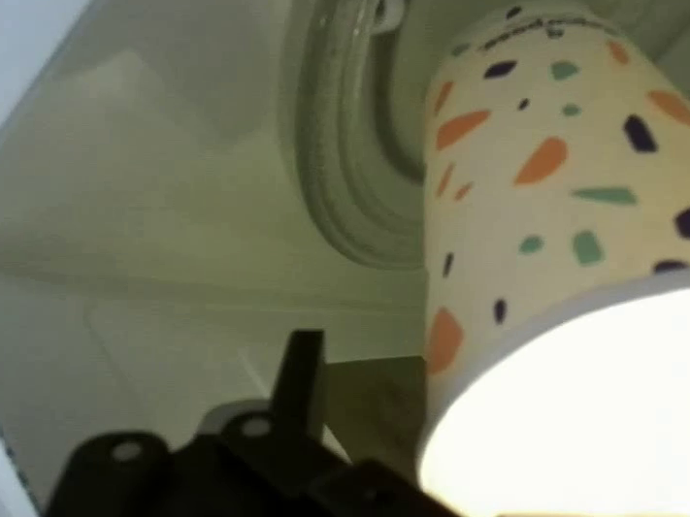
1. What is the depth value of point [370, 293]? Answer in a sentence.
It's about 296 mm away.
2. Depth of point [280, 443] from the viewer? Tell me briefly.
Maybe 110 mm.
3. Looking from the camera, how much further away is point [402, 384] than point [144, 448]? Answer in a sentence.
Point [402, 384] is 169 mm farther back.
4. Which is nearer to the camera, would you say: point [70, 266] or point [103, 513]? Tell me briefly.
Going with point [103, 513].
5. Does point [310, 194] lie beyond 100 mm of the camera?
yep
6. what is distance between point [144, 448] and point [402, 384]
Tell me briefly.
Around 178 mm, point to point.
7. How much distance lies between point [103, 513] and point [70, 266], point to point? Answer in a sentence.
It's about 94 mm.
